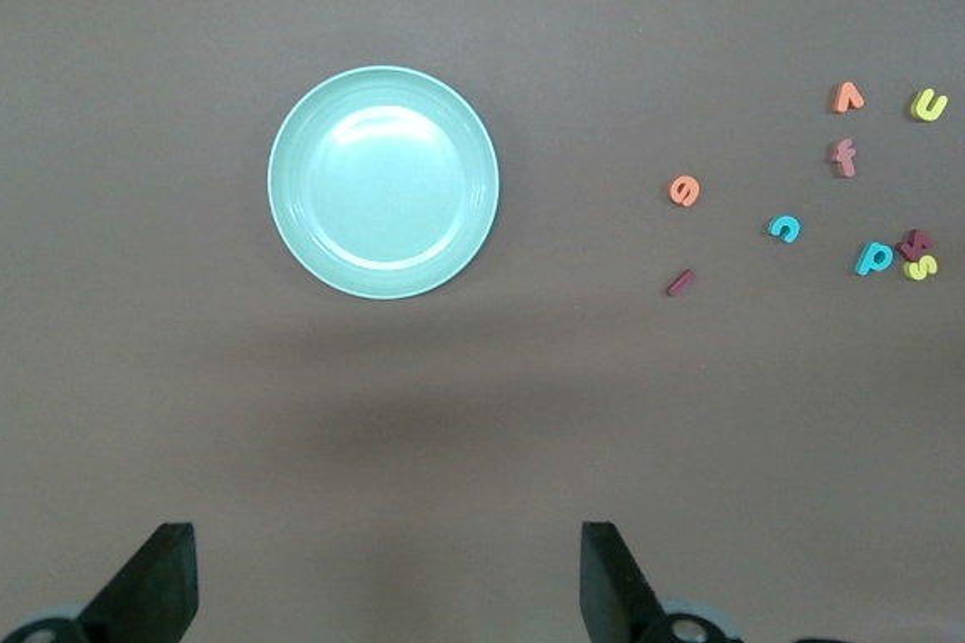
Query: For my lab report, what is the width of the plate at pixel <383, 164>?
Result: Something like 0.196 m.
